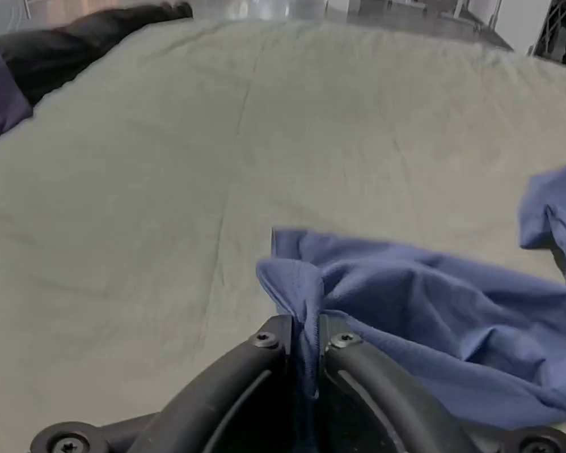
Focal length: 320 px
Find the depth of the spot at 444,8.
Answer:
roughly 308.2 cm
From this vantage point, how far off is the spot at 178,380?
Answer:
roughly 22.8 cm
how far away is the spot at 283,139 from the camera in this shot
Answer:
roughly 41.4 cm
Guess how far the spot at 152,219 is from the lens.
Answer:
roughly 32.4 cm
So which is further, the spot at 554,114 or the spot at 180,274?
Answer:
the spot at 554,114
How far does the spot at 474,72 lie from the point of view of this shot?
Answer:
roughly 61.2 cm
Between the spot at 283,139 and the spot at 180,274, what's the distance?
Answer:
roughly 22.5 cm
